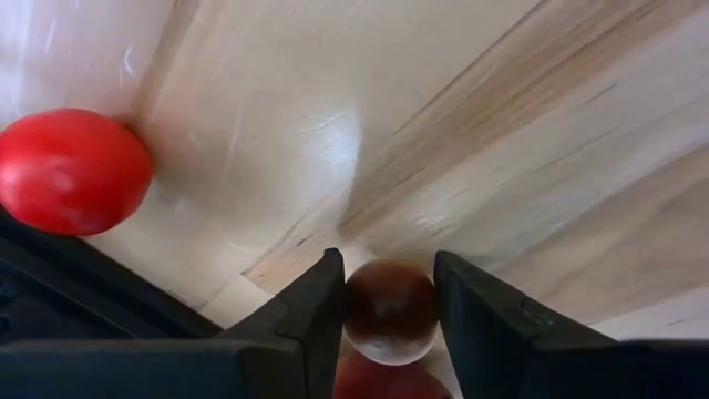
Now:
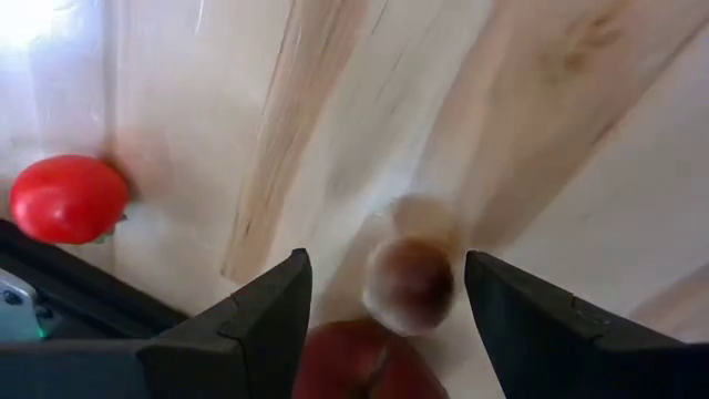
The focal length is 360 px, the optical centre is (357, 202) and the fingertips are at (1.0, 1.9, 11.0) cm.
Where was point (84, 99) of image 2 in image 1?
[124, 43]
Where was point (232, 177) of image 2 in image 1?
[308, 189]
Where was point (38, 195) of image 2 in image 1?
[33, 155]
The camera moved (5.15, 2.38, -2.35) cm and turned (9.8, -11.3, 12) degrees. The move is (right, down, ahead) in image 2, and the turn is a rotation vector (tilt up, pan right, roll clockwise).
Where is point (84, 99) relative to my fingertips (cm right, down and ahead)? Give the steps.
Same point in image 1: (124, 43)
Lens distortion: small
Without the rotation = (124, 43) rotated by (-9.8, 11.3, -12) degrees = (204, 160)
Shift in x = 204 - 84 = 120 px
Pixels from centre = 204 - 357 = -153 px
Depth = (focal length * move right - pixels from centre * move ahead) / shift = (360 * 5.15 - (-153) * (-2.35)) / 120 = (1854 - 359.55) / 120 = 1494.45 / 120 = 12.5 cm
Right of the camera = (x - centre x) * depth / focal length = (84 - 357) * 12.5 / 360 = -9.5 cm
Down from the camera = (y - centre y) * depth / focal length = (99 - 202) * 12.5 / 360 = -3.6 cm
From the fingertips = (right, down, depth) - fingertips = (-9.5, -3.6, 12.5) - (1.0, 1.9, 11.0) = (-10.5, -5.5, 1.5) cm
Between the fingers? no
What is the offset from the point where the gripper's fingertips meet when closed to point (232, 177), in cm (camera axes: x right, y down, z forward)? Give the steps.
Same point in image 1: (308, 189)
Lens distortion: small
Without the rotation = (308, 189) rotated by (-9.8, 11.3, -12) degrees = (384, 254)
Shift in x = 384 - 232 = 152 px
Pixels from centre = 384 - 357 = 27 px
Depth = (focal length * move right - pixels from centre * move ahead) / shift = (360 * 5.15 - 27 * (-2.35)) / 152 = (1854 - (-63.45)) / 152 = 1917.45 / 152 = 12.6 cm
Right of the camera = (x - centre x) * depth / focal length = (232 - 357) * 12.6 / 360 = -4.4 cm
Down from the camera = (y - centre y) * depth / focal length = (177 - 202) * 12.6 / 360 = -0.9 cm
From the fingertips = (right, down, depth) - fingertips = (-4.4, -0.9, 12.6) - (1.0, 1.9, 11.0) = (-5.4, -2.8, 1.6) cm
Between the fingers? no
